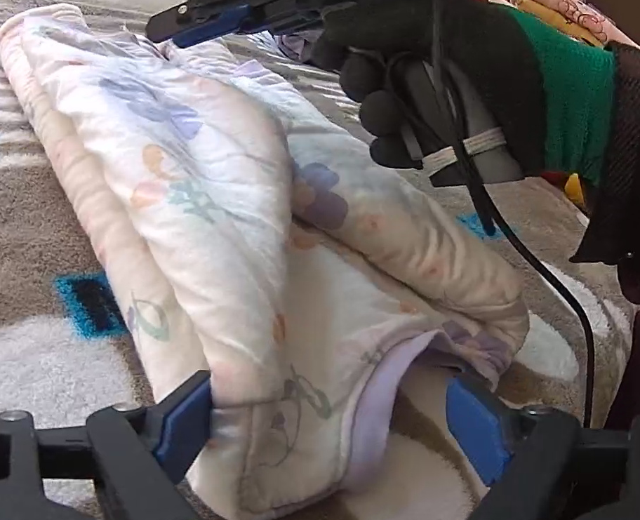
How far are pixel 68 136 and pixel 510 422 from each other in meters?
0.213

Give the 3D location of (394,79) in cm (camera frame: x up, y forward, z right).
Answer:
(8.7, 24.0, 3.6)

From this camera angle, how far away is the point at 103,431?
0.089 meters

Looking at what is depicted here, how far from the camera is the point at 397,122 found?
24.8 cm

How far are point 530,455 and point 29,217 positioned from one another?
22.4cm

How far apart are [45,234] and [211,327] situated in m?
0.118

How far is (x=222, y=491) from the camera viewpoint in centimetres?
13.4

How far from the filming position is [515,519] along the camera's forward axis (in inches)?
2.39

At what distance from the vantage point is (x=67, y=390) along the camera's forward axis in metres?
0.160

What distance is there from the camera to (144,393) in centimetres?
17.4

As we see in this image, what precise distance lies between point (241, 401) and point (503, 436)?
7.1 cm

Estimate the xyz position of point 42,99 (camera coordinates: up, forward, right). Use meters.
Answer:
(0.084, 0.238, -0.146)

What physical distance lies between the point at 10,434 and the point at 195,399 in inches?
2.00

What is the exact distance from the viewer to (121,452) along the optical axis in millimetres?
81

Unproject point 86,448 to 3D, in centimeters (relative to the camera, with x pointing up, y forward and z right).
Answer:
(-3.6, 8.8, -4.5)

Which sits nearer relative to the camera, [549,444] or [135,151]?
[549,444]

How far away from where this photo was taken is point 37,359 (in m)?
0.163

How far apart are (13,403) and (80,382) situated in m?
0.027

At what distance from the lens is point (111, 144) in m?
0.192
